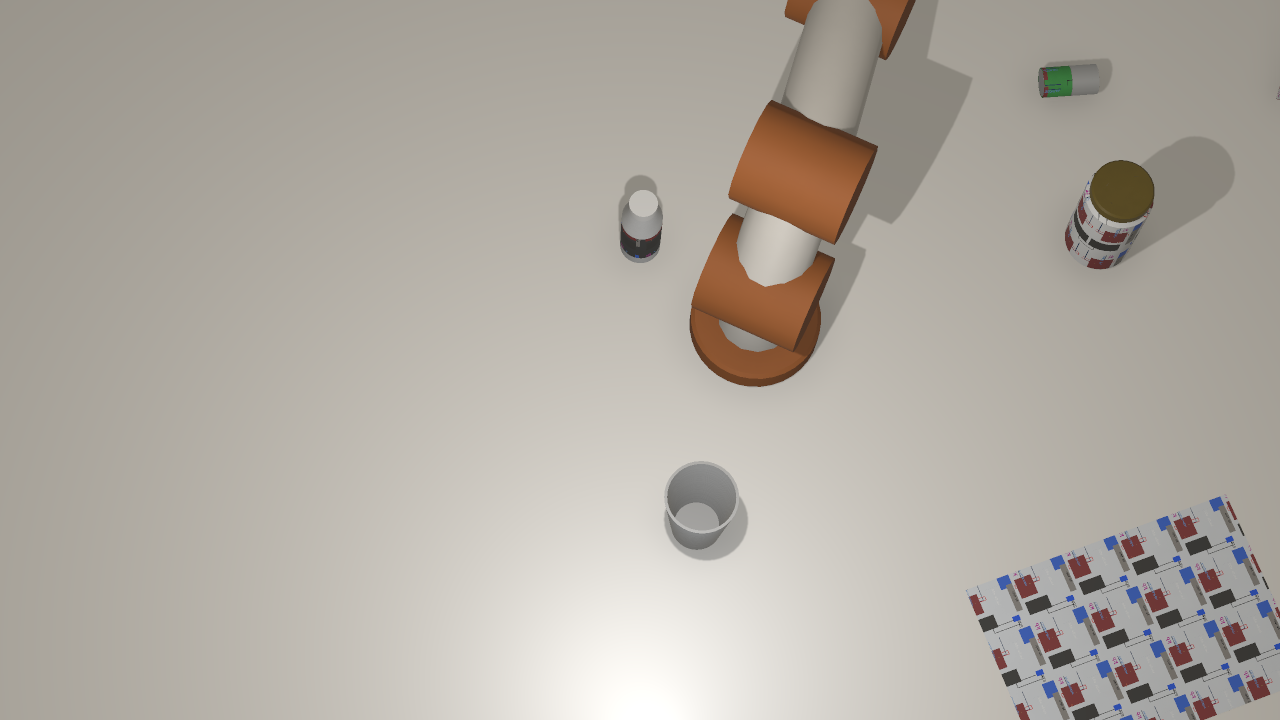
Pixel 1125,589 and the bottle at 641,227 sit about 63 cm from each other.
The bottle at 641,227 appears at a camera distance of 288 cm.
In camera coordinates, the battery at 1068,80 has a depth of 302 cm.
The 3D distance between the cup at 700,503 and the battery at 1068,80 comes to 62 cm.
The actual distance between the jar at 1110,214 and pixel 876,98 is close to 33 cm.
From the lens, the cup at 700,503 is about 288 cm away.
